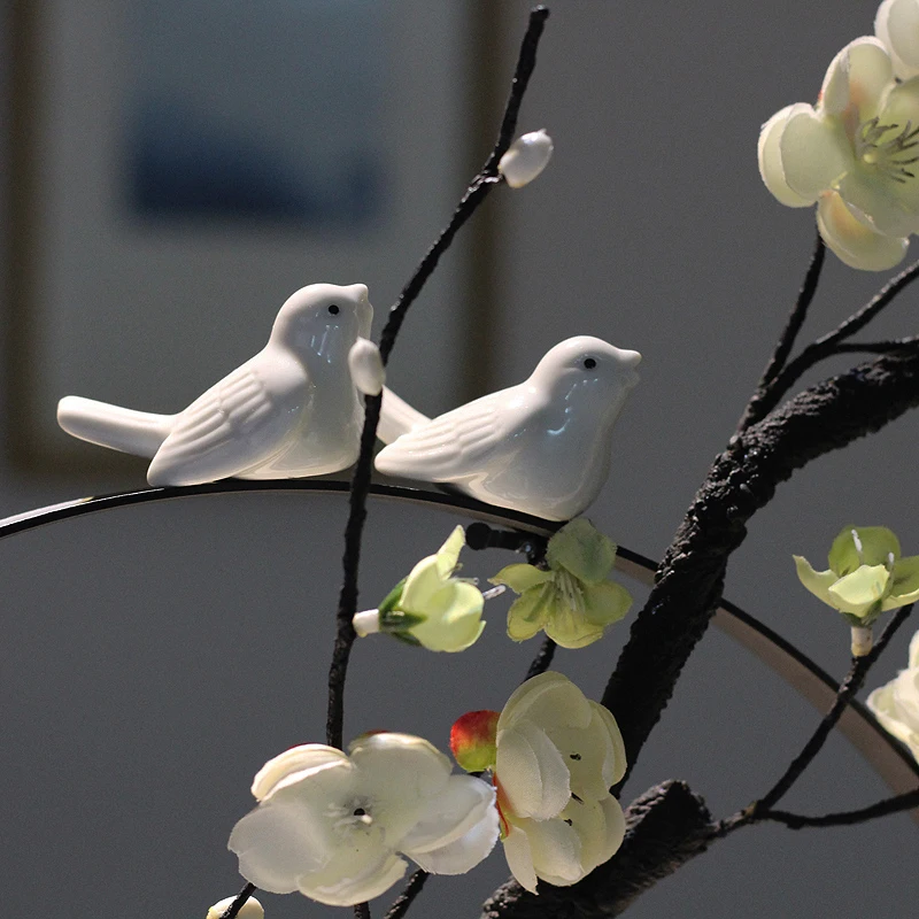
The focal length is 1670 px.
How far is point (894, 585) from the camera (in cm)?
41.1
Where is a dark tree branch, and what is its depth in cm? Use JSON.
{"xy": [372, 403], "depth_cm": 33.8}
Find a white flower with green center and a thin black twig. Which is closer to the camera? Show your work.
White flower with green center: at (362, 819), depth ~ 34.8 cm
Thin black twig: at (832, 713), depth ~ 41.5 cm
Depths: 34.8 < 41.5
Closer: white flower with green center
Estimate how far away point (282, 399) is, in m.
0.400
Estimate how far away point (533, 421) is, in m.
0.404
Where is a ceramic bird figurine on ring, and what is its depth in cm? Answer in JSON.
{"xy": [255, 403], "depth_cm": 40.0}
